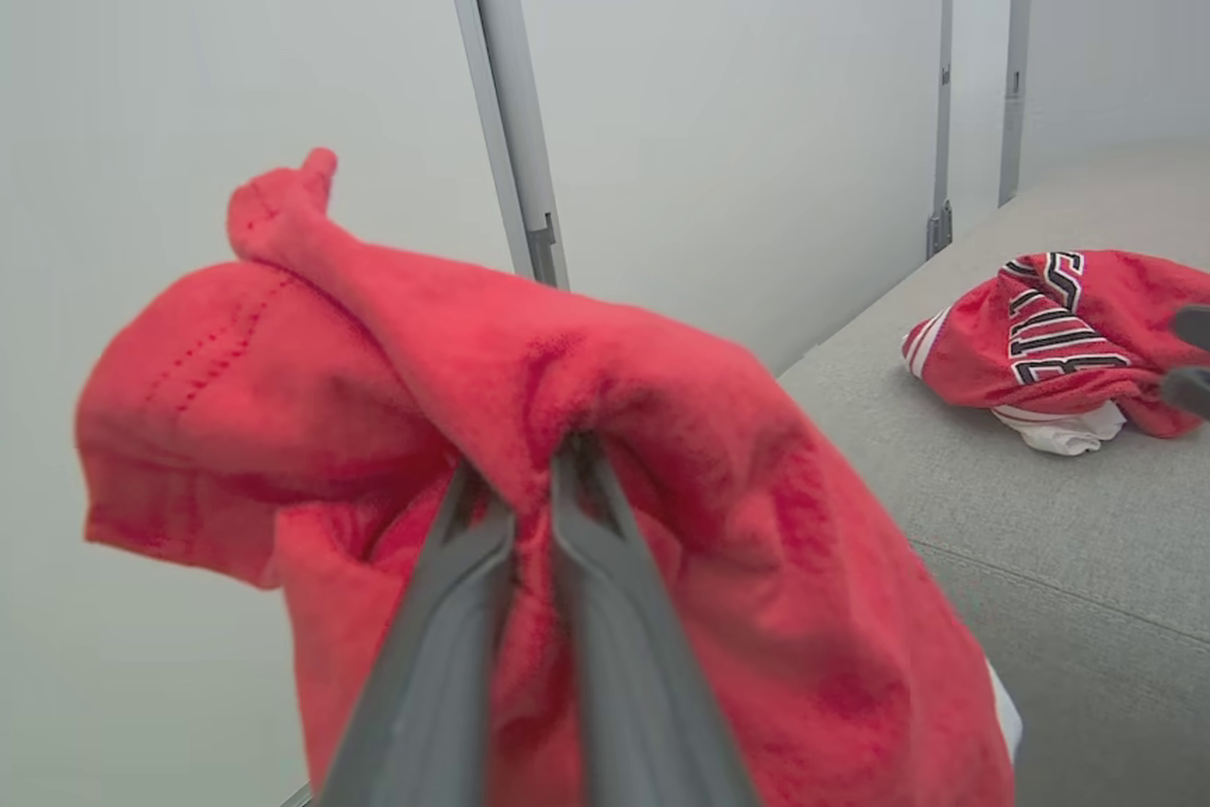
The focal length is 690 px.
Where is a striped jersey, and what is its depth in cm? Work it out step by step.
Position in the image: (1055, 328)
Endpoints: (1071, 457), (1115, 250)
Size in the image = √((1115 − 1071)² + (457 − 250)²) = 212 px
Actual size ≈ 13.5 cm
Depth = focal length × actual size ÷ size in the image = 690 × 13.5 ÷ 212 = 43.9 cm
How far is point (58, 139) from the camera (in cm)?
43.6
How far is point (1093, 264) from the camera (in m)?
0.423
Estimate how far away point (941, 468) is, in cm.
45.8
